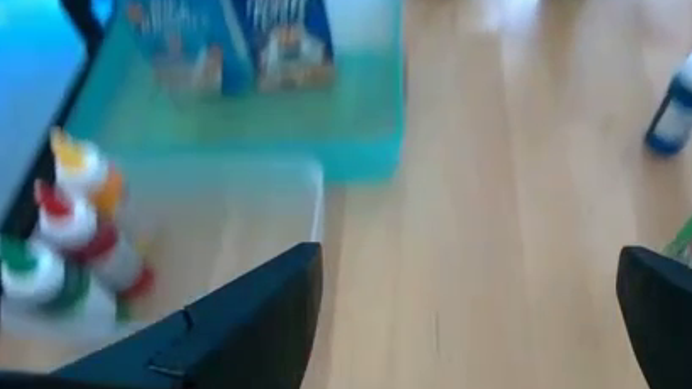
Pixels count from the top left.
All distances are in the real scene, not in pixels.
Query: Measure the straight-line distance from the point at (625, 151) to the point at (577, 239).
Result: It comes to 4.1 inches.
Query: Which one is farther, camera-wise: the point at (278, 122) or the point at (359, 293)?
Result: The point at (278, 122) is the more distant one.
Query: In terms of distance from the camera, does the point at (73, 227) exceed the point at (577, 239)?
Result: no
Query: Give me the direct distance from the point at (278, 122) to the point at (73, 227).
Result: Roughly 8.1 inches in a straight line.
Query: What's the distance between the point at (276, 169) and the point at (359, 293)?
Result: It's about 4.3 inches.
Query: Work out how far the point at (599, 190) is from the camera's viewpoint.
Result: Roughly 17.0 inches.
